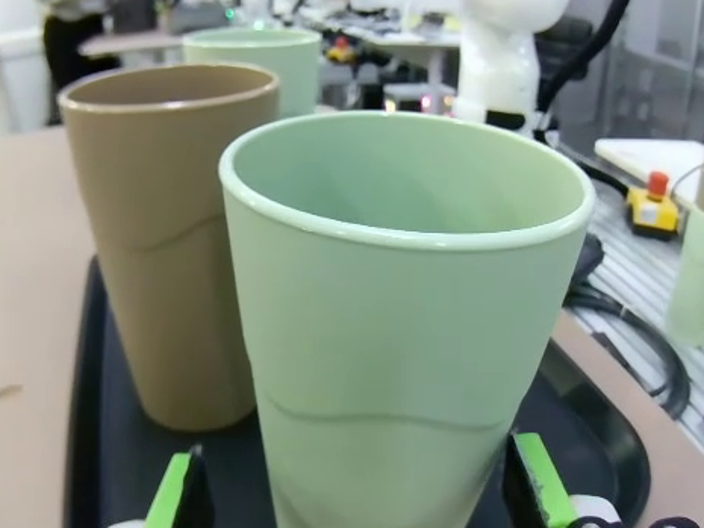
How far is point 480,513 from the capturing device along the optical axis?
8.59 inches

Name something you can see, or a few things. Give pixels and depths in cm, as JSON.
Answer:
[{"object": "black tray", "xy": [82, 400], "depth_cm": 24.6}]

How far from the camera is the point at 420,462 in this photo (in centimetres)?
12.0

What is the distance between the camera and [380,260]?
3.58 inches

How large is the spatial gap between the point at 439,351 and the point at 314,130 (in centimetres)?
7.6

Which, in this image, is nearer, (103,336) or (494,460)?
(494,460)

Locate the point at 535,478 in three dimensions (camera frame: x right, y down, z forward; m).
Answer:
(0.042, 0.048, 0.114)

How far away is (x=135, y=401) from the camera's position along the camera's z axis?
0.265m

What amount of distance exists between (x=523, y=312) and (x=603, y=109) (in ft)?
12.791

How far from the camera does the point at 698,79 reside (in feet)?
8.402

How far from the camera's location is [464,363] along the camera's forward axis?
0.104 meters

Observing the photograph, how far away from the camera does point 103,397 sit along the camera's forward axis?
264 millimetres

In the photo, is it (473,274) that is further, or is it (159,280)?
(159,280)

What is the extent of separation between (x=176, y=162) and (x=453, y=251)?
118 mm

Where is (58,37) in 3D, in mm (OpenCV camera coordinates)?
(-1188, -942, 1913)

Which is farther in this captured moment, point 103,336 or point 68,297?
point 68,297

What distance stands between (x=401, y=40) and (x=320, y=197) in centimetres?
201.4

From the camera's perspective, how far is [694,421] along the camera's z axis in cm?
46.1
